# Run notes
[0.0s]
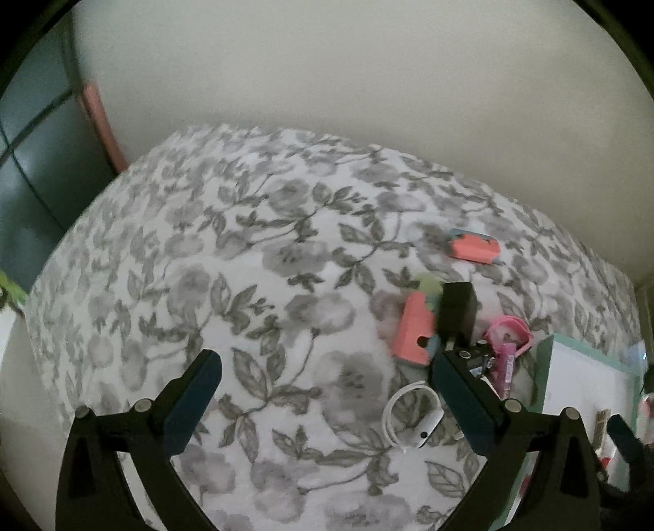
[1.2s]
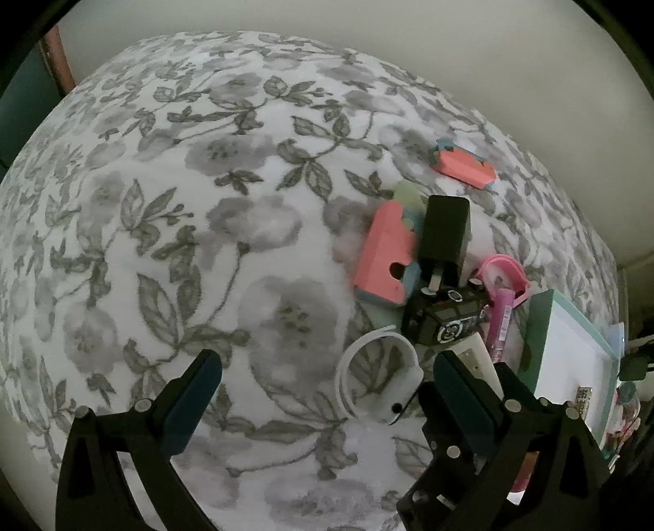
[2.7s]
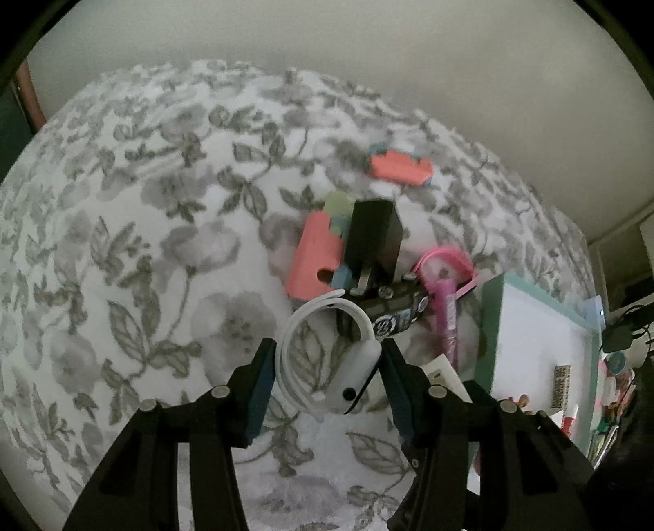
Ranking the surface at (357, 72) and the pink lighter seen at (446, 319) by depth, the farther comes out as the surface at (357, 72).
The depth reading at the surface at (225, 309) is 17 centimetres.
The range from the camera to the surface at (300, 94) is 27 centimetres.
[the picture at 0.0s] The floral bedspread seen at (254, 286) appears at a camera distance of 27 centimetres.
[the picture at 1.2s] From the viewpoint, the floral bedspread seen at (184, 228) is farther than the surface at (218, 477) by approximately 4 centimetres.
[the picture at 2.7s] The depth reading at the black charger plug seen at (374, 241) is 16 centimetres.
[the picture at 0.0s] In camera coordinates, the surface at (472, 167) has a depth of 38 centimetres.
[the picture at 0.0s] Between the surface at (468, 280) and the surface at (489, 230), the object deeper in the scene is the surface at (489, 230).
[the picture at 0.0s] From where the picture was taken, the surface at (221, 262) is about 28 centimetres away.
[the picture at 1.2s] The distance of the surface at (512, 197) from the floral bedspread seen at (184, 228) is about 33 centimetres.
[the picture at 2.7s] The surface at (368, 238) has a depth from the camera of 17 centimetres.
